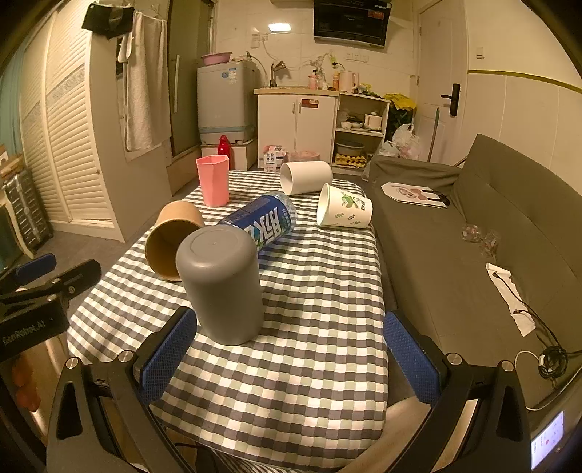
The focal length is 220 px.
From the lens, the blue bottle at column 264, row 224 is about 28 cm away.
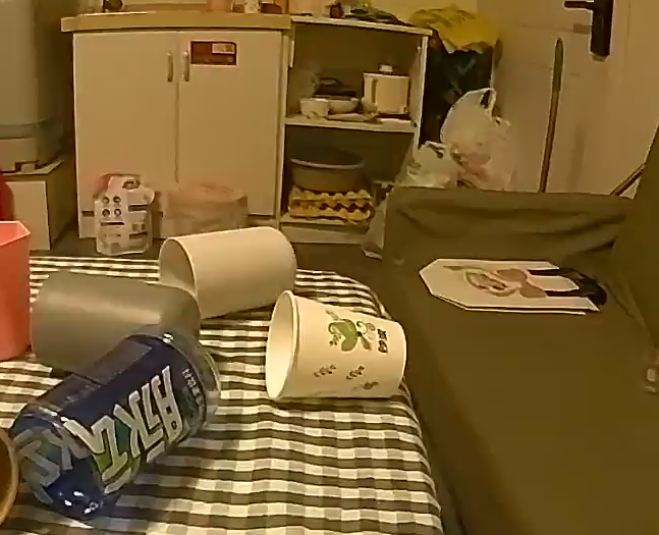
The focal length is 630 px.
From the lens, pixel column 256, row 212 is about 218 cm away.
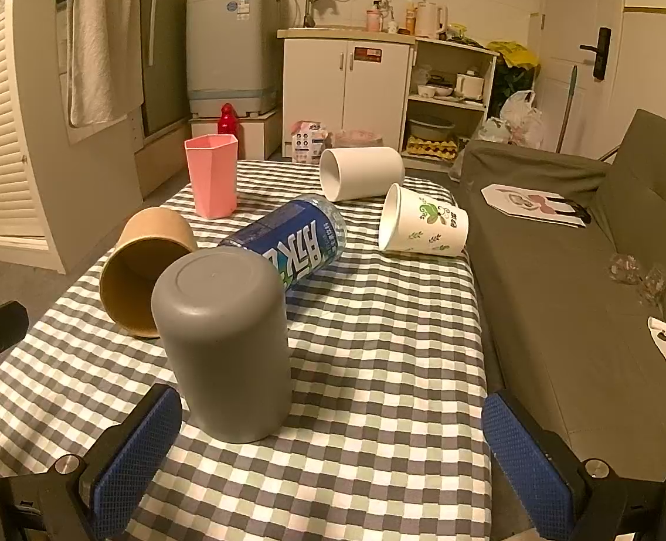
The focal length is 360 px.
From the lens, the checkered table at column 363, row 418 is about 22 cm away.
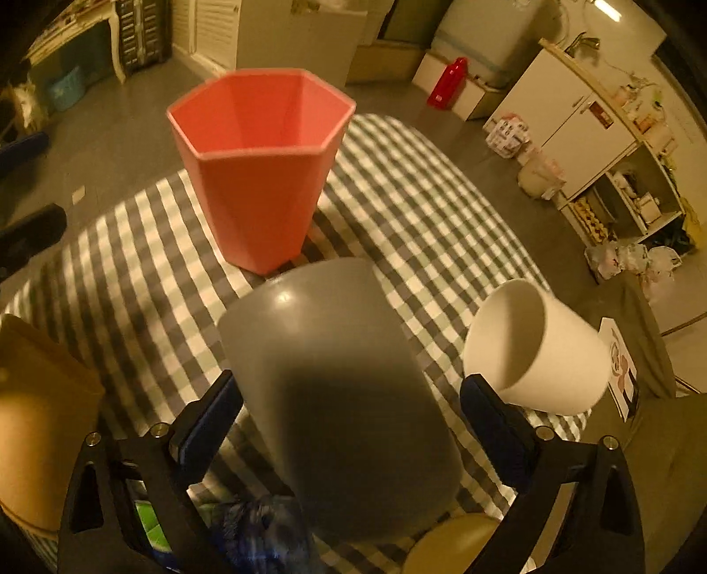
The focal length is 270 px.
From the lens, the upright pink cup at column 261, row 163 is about 7 cm away.
